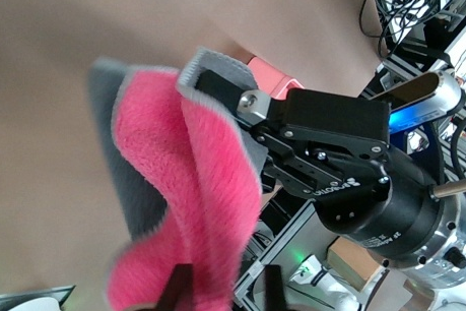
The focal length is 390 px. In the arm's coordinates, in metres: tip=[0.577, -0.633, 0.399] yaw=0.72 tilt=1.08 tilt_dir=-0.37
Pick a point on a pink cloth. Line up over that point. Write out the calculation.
Pink cloth: at (178, 186)
Where the gripper would land: (193, 245)
Gap right in the image ≈ 0.011 m (measured in the arm's xy plane; from this camera angle, the point appears left of the landing spot)
Gap up in the image ≈ 0.009 m
Image right, in the arm's axes = (cos(yaw), sin(yaw)) = (cos(0.72), sin(0.72)) = (0.752, 0.659)
Image up, in the arm's axes = (-sin(yaw), cos(yaw)) = (-0.659, 0.752)
Move = gap right * image right + gap up * image up = 0.011 * (0.752, 0.659) + 0.009 * (-0.659, 0.752) = (0.002, 0.014) m
Target = tip + move = (0.577, -0.633) + (0.002, 0.014) = (0.579, -0.619) m
Distance to move = sqrt(0.002^2 + 0.014^2) = 0.014 m
Already lined up (within 0.02 m)? 0.014 < 0.02, so yes
